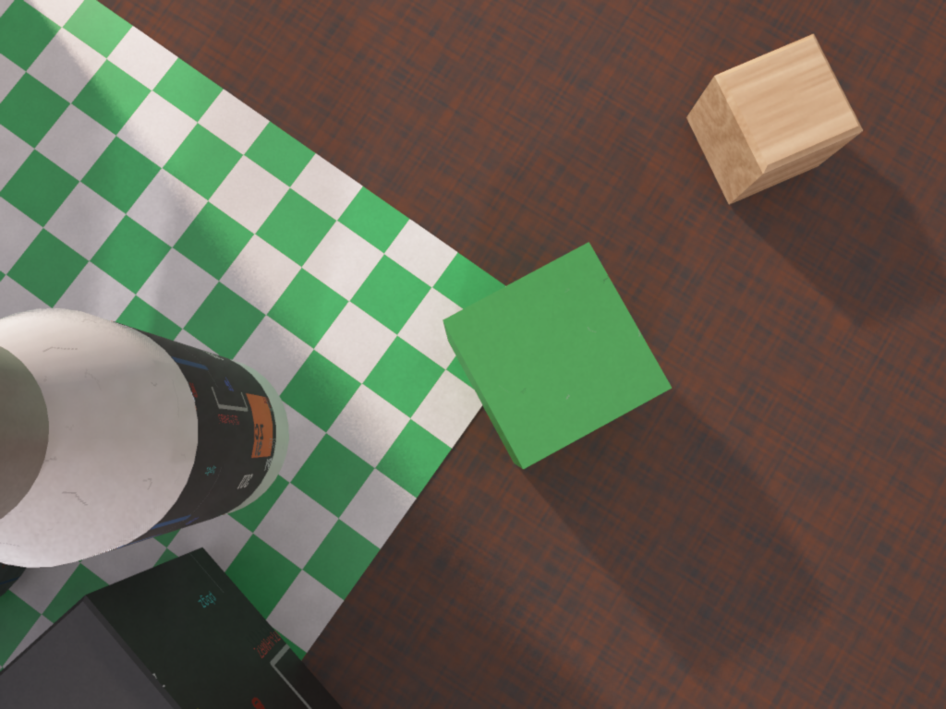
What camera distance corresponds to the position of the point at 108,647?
15.2 centimetres

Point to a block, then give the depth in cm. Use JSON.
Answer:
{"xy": [554, 356], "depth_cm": 18.6}

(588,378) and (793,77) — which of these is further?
(793,77)

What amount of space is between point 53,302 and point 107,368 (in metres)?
0.12

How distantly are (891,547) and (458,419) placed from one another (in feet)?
0.43

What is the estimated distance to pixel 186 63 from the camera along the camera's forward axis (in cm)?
23.7

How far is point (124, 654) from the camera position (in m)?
0.15

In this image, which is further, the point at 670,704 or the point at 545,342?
the point at 670,704

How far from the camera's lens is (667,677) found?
0.22 meters

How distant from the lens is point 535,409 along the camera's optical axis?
0.18 meters

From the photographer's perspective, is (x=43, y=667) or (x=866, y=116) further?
(x=866, y=116)

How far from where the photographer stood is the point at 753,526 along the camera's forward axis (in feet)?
0.73

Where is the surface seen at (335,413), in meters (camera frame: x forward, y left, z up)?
(0.225, 0.041, -0.017)

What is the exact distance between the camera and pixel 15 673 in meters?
0.15

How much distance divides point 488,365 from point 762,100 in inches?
4.13

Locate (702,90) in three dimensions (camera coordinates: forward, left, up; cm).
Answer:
(23.7, -7.2, 8.2)

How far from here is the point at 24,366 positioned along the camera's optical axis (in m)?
0.11
